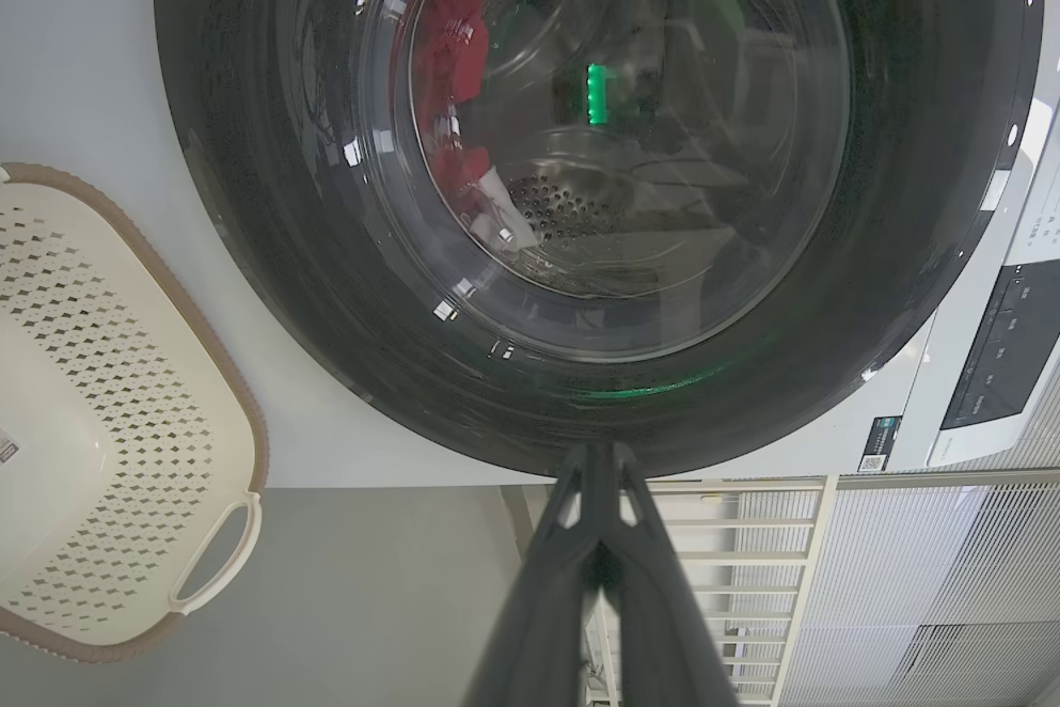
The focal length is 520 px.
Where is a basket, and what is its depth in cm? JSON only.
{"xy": [93, 436], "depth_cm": 42.4}
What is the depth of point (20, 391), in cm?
37.6
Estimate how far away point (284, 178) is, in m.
0.303
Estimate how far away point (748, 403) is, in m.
0.373
